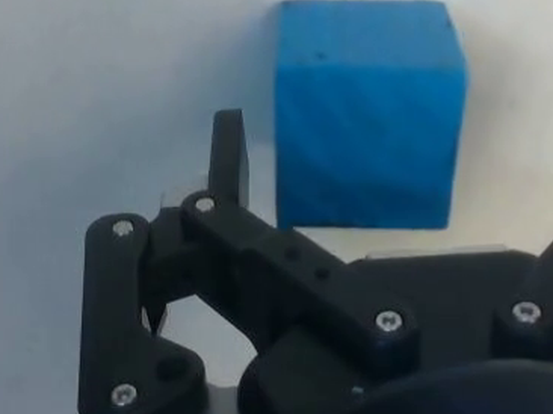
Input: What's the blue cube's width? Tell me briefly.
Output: Best guess: 48 mm.
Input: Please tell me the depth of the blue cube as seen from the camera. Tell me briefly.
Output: About 232 mm.
